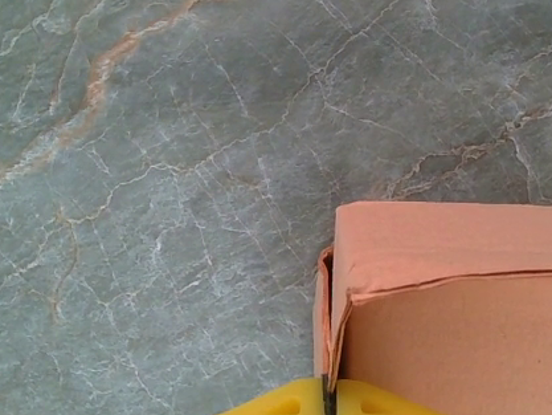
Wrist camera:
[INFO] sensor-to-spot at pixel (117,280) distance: 202 millimetres.
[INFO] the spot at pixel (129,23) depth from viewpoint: 200 millimetres.
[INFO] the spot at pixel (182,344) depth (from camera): 201 millimetres.
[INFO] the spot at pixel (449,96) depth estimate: 193 millimetres.
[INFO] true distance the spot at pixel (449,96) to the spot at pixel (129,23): 123 millimetres.
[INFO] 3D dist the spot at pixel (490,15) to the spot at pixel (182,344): 171 millimetres.
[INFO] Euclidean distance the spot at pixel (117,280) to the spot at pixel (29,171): 52 millimetres.
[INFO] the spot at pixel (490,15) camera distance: 191 millimetres.
